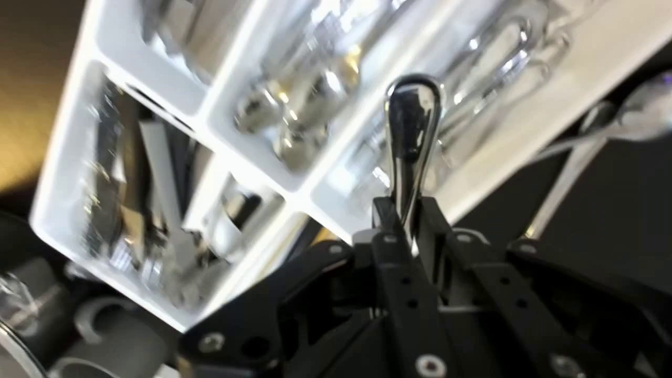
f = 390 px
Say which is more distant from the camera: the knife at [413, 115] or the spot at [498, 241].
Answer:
spot at [498, 241]
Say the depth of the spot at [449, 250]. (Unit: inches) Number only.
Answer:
4.8
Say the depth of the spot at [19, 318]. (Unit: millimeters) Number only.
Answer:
364
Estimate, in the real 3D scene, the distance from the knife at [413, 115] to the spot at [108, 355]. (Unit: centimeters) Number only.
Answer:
39.6
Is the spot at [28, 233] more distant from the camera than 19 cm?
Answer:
yes
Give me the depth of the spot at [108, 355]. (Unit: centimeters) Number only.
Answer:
38.4
